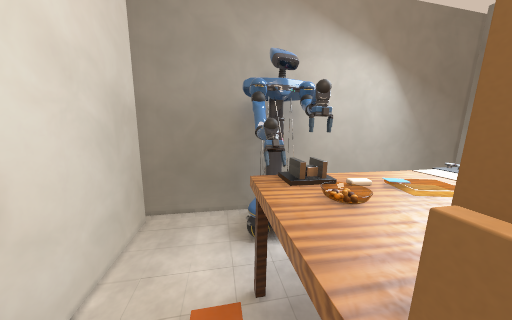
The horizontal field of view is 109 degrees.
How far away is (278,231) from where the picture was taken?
54.1 cm

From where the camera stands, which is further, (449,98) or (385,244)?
(449,98)

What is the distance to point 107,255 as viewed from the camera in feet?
4.11

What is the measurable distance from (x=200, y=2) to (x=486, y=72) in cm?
228.6

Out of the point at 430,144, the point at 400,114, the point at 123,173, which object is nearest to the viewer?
the point at 123,173

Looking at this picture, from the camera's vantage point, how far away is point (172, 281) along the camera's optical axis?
3.858 feet

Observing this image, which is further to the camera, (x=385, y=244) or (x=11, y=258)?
(x=11, y=258)

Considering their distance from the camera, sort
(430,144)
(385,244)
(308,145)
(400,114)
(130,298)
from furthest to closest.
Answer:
(430,144)
(400,114)
(308,145)
(130,298)
(385,244)

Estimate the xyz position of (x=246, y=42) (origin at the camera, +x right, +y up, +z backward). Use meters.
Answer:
(-0.100, 1.234, -1.916)

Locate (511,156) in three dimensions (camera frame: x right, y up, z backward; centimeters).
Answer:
(22.2, 0.3, -15.9)

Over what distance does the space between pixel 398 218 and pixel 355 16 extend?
8.166ft

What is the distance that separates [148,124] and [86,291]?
54.82 inches

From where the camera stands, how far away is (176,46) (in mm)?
1797

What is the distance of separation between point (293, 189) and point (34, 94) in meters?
1.18

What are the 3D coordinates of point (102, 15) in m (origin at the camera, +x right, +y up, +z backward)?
(-1.042, 0.981, -1.239)

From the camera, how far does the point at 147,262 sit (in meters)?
1.33

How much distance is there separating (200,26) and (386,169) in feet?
9.48

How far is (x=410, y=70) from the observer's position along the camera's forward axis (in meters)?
2.36

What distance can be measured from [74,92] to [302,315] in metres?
1.72

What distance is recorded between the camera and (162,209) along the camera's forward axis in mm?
2045

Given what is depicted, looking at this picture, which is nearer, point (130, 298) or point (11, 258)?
point (11, 258)

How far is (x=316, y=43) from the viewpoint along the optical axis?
6.767ft

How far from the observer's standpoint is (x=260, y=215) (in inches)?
38.79
